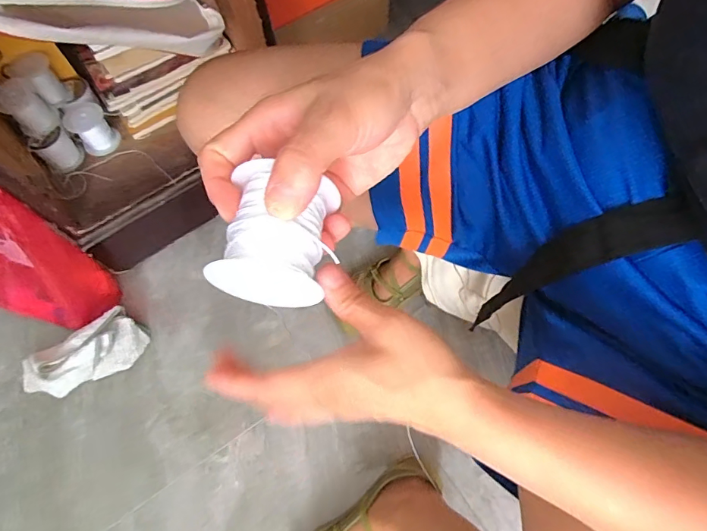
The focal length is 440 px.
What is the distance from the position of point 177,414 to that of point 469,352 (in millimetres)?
456

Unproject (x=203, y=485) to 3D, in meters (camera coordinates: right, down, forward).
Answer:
(-0.211, 0.309, 0.619)

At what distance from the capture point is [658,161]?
26.9 cm

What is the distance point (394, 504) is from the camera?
0.525 metres

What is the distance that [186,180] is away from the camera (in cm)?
67.2

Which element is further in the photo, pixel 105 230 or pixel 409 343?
pixel 105 230

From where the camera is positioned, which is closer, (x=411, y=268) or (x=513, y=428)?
(x=513, y=428)

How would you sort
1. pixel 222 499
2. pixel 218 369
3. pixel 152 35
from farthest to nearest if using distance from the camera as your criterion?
pixel 222 499
pixel 152 35
pixel 218 369

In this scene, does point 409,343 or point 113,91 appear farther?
point 113,91

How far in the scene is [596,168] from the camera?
0.300m

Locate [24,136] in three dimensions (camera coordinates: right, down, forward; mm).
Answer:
(-470, -184, 629)

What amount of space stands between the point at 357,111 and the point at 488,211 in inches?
8.74

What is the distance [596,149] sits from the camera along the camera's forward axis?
0.301m

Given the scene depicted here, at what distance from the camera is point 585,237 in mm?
298

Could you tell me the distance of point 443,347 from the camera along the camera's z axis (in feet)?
0.798

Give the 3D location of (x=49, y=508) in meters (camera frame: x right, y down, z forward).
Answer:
(-0.423, 0.339, 0.613)

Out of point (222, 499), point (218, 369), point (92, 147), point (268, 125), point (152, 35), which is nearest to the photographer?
point (268, 125)

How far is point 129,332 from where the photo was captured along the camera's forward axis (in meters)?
0.676

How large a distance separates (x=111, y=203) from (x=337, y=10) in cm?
53.8

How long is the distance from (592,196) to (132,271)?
27.55 inches

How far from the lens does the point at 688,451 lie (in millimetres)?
222

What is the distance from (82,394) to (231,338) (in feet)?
0.772

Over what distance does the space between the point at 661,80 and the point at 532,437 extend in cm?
19.1
